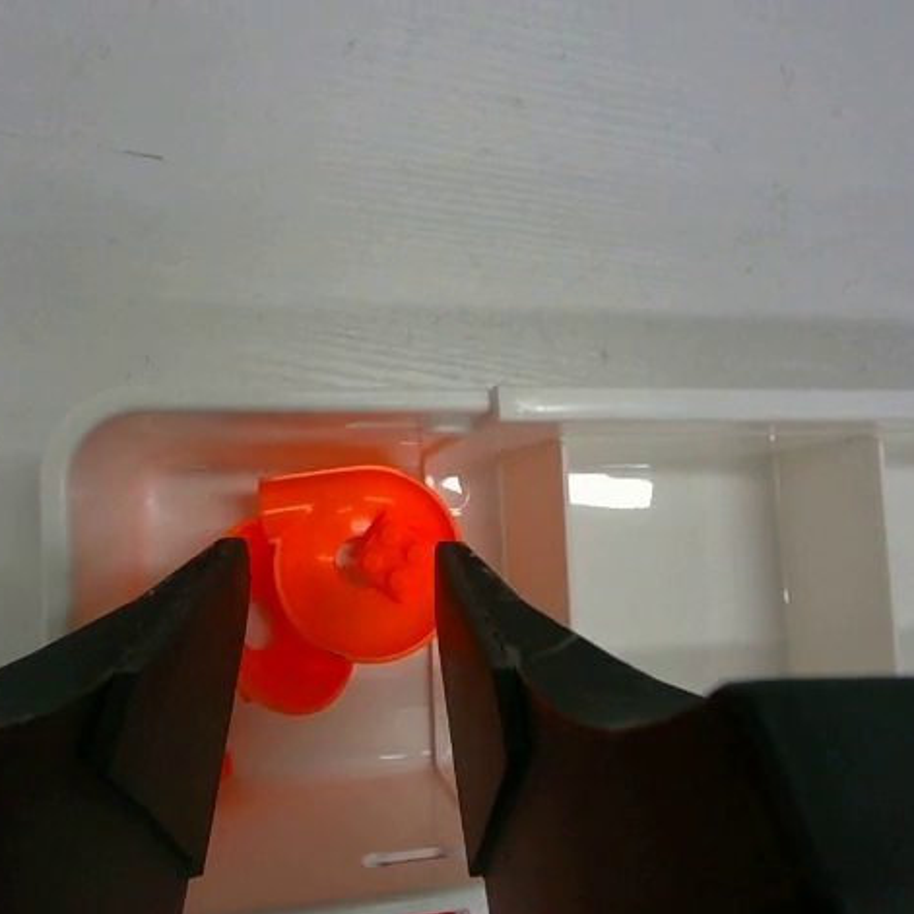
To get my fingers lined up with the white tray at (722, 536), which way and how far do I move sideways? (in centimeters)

Looks like 10.6 centimeters to the right.

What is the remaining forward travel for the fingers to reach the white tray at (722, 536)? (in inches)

Around 1.7 inches forward.

